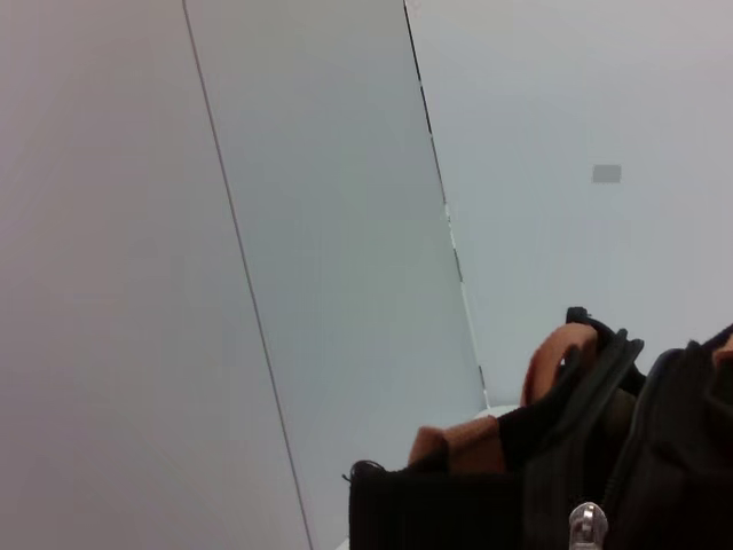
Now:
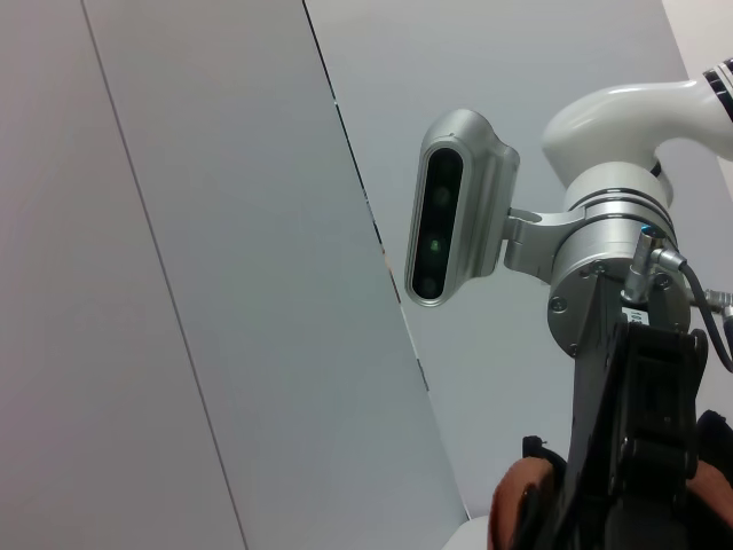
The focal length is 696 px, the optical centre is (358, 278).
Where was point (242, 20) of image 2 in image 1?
out of view
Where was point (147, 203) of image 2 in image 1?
[198, 48]
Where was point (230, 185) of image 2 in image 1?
[282, 42]
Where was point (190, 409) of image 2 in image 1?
[230, 262]
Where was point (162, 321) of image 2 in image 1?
[207, 172]
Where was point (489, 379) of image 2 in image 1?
[524, 274]
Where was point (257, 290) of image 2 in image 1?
[301, 155]
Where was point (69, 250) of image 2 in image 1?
[119, 85]
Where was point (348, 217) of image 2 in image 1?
[399, 93]
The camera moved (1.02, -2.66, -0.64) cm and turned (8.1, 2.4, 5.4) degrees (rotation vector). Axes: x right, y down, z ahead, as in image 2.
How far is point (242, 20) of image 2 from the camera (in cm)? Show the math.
In image 1: out of view, so can't triangulate
Estimated depth ≈ 80.9 cm
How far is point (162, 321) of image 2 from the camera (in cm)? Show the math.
In image 1: (207, 172)
Lens distortion: small
Without the rotation = (207, 172) rotated by (-8.1, -2.4, -5.4) degrees = (173, 287)
Parallax in y = 287 - 321 = -34 px
Pixels from centre = 287 - 278 = 9 px
Depth = (focal length × move down - pixels from centre × move ahead) / parallax = (696 × (-2.66) - 9 × (-0.64)) / (-34) = (-1851.36 - (-5.76)) / (-34) = -1845.6 / (-34) = 54.3 cm
